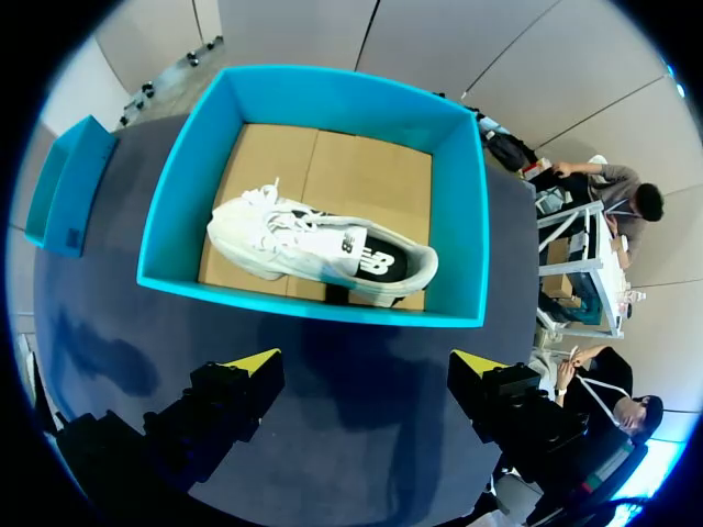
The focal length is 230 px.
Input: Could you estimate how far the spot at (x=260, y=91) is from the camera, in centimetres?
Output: It's about 23.9 centimetres away.
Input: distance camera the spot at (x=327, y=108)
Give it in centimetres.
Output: I'd estimate 28.8 centimetres.
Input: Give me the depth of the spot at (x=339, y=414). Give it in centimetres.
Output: Around 31.4 centimetres.
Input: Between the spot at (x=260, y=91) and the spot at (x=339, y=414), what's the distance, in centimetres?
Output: They're about 51.1 centimetres apart.
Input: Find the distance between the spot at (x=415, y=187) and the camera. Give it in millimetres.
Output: Roughly 372 millimetres.
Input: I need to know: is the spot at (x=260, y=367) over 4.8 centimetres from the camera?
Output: Yes
